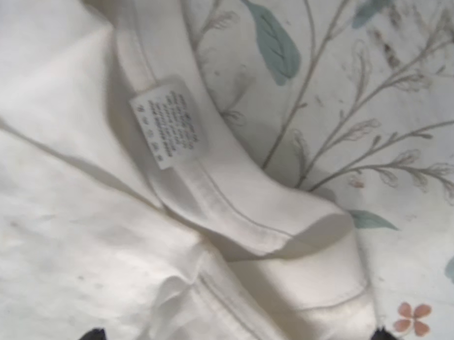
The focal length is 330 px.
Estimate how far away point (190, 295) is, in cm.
14.2
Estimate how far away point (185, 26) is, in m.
0.13
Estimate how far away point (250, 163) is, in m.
0.13
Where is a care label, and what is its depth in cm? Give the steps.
Location: (165, 111)
Opposite edges: (154, 87), (187, 161)
Apparent size = sqrt((187 - 154)^2 + (161 - 87)^2) = 81 px
Physical size: about 3.1 cm
Depth = focal length * physical size / apparent size = 330 * 3.1 / 81 = 12.6 cm
